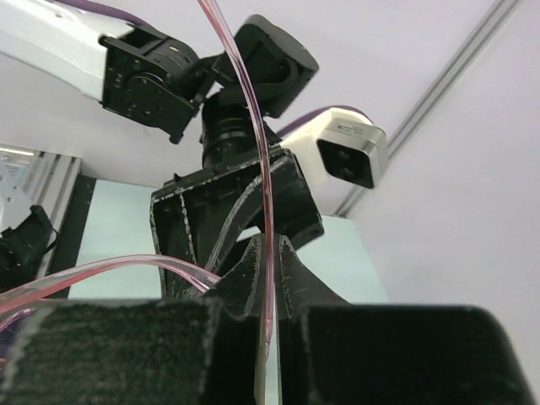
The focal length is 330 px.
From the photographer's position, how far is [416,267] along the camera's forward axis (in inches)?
29.80

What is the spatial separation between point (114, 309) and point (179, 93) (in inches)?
10.02

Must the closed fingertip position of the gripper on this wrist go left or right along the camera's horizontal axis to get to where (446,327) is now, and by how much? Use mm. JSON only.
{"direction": "right", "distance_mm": 19}

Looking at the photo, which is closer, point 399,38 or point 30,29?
point 30,29

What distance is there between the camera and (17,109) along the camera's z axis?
639 millimetres

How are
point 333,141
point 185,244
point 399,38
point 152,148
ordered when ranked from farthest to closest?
point 152,148, point 399,38, point 333,141, point 185,244

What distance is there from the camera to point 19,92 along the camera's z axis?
619 mm

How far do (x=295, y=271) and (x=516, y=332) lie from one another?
2.103 ft

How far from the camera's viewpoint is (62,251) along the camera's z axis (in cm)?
57.8

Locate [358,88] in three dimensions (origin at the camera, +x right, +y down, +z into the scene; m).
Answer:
(0.189, -0.261, 0.736)

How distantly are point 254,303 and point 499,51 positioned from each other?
2.620 feet

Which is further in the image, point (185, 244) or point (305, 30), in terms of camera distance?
point (305, 30)

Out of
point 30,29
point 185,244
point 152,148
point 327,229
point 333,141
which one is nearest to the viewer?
point 185,244

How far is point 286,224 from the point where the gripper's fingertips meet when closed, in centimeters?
11.4

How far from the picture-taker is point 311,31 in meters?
0.633

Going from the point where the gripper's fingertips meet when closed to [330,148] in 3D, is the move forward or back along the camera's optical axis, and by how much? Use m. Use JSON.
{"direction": "forward", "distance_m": 0.083}

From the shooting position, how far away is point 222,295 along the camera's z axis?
81 mm

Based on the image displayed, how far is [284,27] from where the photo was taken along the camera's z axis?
61.8cm

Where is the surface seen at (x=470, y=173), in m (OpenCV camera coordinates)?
(0.401, -0.064, 0.668)

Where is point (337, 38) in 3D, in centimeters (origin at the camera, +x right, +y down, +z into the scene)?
(12.7, -33.0, 65.1)

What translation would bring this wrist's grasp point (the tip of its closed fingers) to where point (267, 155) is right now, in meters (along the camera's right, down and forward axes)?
(-0.002, -0.047, 0.057)

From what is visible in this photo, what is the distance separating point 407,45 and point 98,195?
0.724 m

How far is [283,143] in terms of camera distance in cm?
22.9

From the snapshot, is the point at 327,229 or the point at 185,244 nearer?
the point at 185,244

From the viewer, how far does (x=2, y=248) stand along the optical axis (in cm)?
40.6

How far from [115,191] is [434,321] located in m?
0.775

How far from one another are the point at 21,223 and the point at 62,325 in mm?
501
